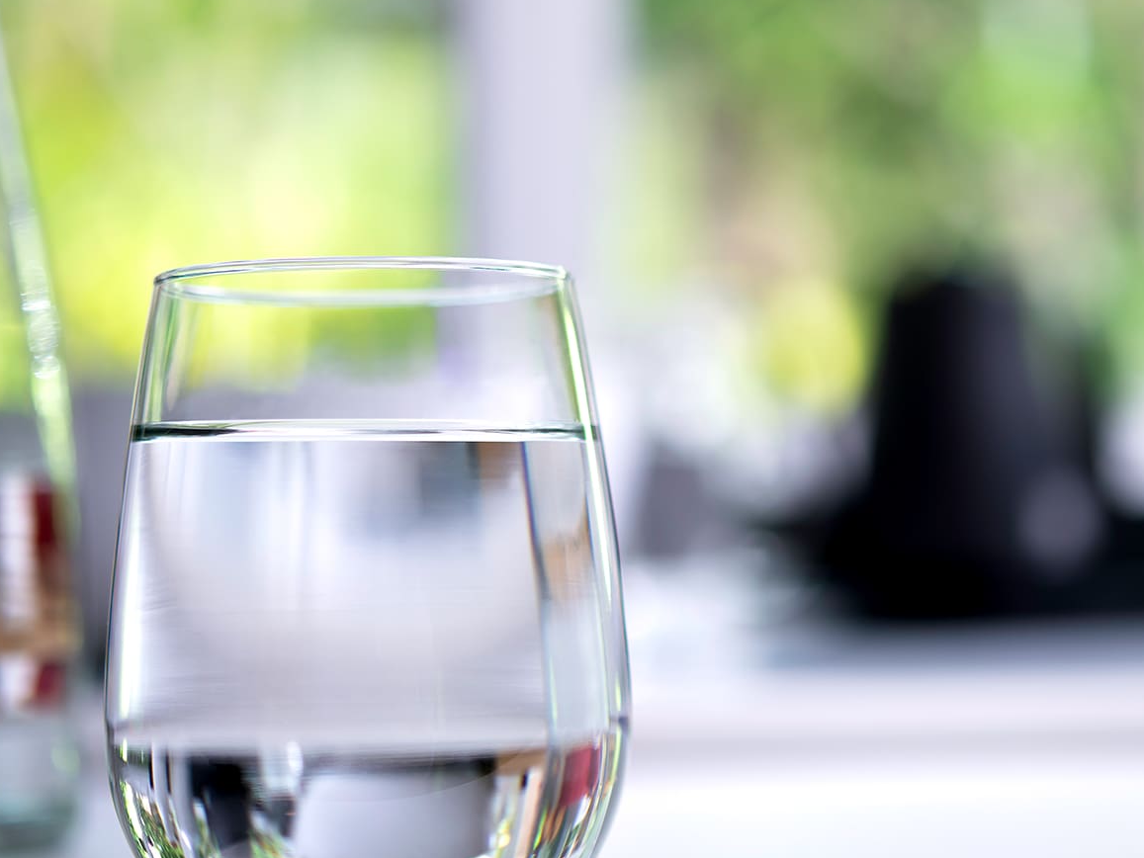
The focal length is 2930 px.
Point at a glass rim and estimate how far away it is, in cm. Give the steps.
Pixel: (377, 297)
Edges: (152, 281), (566, 281)
Span in pixels = 566 - 152 = 414 px
Real span ≈ 6.9 cm
Distance = focal length × real span / span in pixels = 2930 × 6.9 / 414 = 48.8 cm
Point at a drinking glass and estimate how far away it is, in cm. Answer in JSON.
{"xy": [367, 610], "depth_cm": 47.7}
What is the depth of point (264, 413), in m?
0.48
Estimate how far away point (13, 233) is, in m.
0.59
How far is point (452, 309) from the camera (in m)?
0.49
